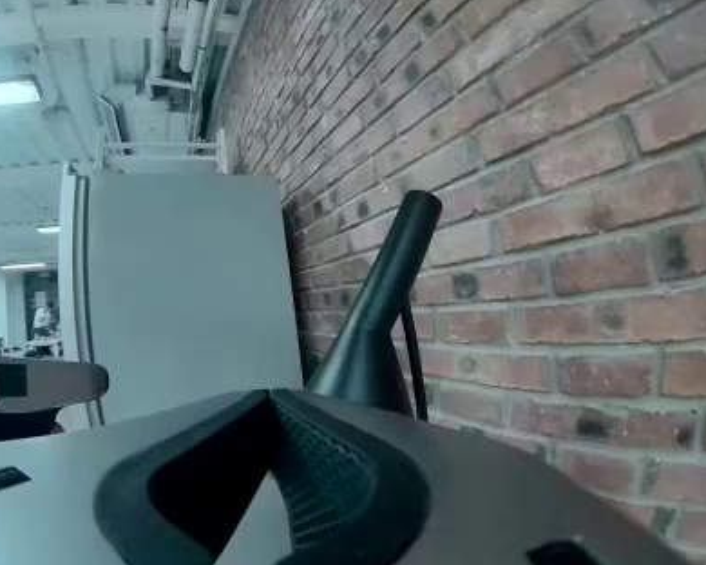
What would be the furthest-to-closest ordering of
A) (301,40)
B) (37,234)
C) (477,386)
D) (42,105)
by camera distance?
(37,234)
(42,105)
(301,40)
(477,386)

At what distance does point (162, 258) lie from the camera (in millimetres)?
490

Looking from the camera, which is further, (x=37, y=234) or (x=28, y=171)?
(x=37, y=234)

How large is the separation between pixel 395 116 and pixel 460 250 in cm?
25.3

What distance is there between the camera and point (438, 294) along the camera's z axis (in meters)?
0.433

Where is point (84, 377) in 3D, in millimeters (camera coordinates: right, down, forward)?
(-160, 66, 115)

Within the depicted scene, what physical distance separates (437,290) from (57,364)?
0.450 m

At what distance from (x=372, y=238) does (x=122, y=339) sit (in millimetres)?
549

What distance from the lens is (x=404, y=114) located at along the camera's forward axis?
42.2cm

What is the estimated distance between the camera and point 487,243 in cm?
36.2

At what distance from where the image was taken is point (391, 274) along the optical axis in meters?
0.265

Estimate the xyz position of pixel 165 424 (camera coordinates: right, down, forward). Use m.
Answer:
(-0.055, 0.047, 0.068)

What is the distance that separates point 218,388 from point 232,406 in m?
0.552

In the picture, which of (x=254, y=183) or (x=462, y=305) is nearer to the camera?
(x=462, y=305)

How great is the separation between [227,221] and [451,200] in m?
0.482

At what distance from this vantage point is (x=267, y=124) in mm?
852

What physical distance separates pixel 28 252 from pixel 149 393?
15.536ft

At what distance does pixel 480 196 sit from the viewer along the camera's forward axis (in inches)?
14.07

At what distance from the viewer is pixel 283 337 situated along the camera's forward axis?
650 millimetres

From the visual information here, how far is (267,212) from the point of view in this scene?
65.3cm

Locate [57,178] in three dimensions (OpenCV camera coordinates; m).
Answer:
(-3.099, -1.077, 1.703)

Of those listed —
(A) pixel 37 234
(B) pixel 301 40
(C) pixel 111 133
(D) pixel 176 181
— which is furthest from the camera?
(A) pixel 37 234
